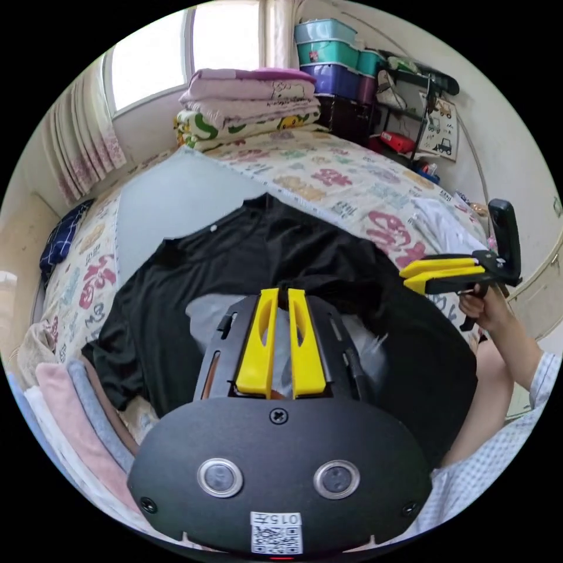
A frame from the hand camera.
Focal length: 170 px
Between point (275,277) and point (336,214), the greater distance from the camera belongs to point (336,214).
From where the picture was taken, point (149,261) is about 27.8 centimetres away.
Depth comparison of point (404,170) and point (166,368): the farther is point (404,170).
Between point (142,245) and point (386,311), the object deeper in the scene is point (142,245).
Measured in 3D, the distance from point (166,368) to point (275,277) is 22.6 centimetres.
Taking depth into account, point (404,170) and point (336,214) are 75.5 centimetres apart.
